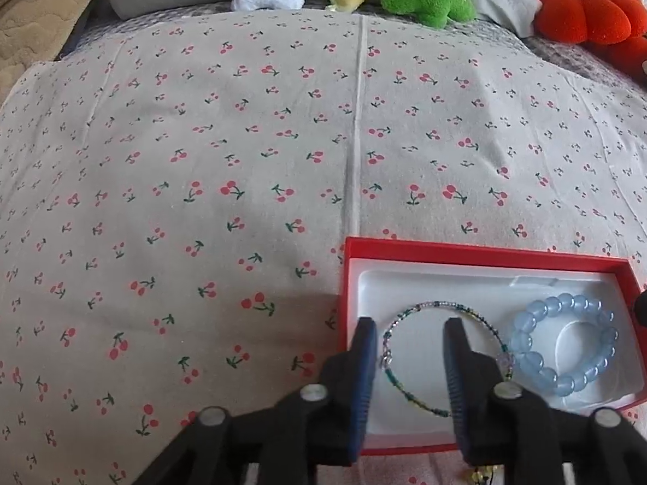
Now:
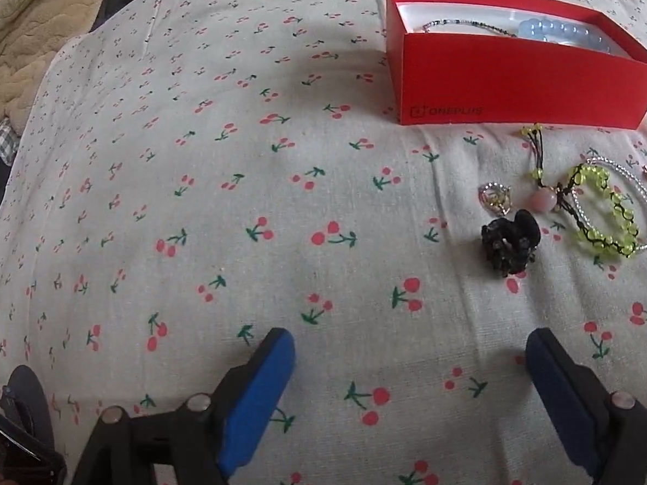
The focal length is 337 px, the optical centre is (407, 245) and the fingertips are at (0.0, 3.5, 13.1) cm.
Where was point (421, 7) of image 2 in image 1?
[391, 273]
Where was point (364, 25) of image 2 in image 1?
[317, 234]
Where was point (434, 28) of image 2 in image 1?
[401, 327]
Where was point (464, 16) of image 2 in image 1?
[447, 293]
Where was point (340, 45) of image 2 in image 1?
[281, 277]
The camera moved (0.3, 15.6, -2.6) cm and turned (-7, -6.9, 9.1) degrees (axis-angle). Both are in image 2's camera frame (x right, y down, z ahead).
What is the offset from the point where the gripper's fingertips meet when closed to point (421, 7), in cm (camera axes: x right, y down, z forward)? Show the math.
Same point in image 1: (391, 273)
Lens distortion: too large to triangulate
Depth by eye ≈ 18.7 cm
Right of the camera ≈ 0.9 cm
Down from the camera ≈ -16.1 cm
Offset = (right, down, depth) - fingertips = (0.9, -16.1, 18.7) - (0.0, 3.5, 13.1) = (0.9, -19.6, 5.6) cm
Between the fingers? no
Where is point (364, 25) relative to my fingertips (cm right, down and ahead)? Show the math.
Same point in image 1: (317, 234)
Lens distortion: too large to triangulate
Depth by eye ≈ 23.4 cm
Right of the camera ≈ -3.6 cm
Down from the camera ≈ -18.1 cm
Offset = (right, down, depth) - fingertips = (-3.6, -18.1, 23.4) - (0.0, 3.5, 13.1) = (-3.6, -21.6, 10.3) cm
Between the fingers? no
